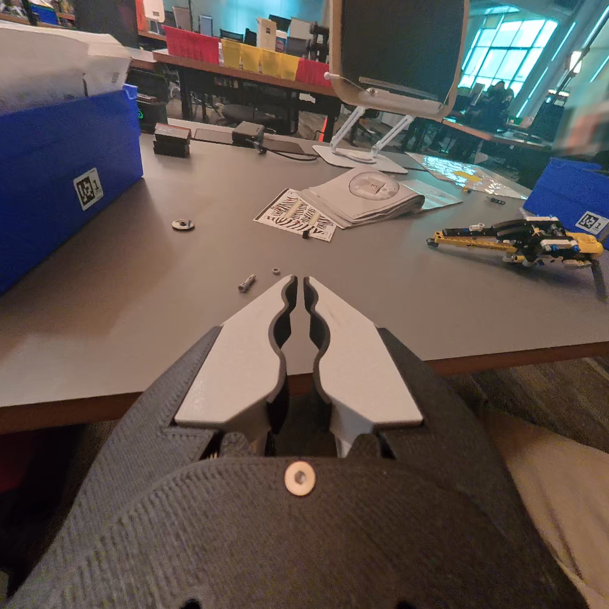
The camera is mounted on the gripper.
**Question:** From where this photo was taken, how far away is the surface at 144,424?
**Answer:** Looks like 6.3 cm.

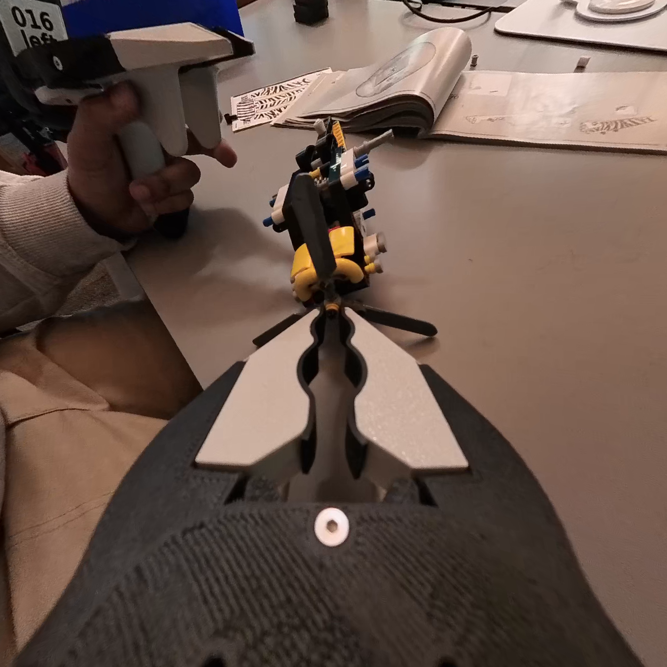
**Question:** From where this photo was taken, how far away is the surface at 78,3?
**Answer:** Looks like 36.6 cm.

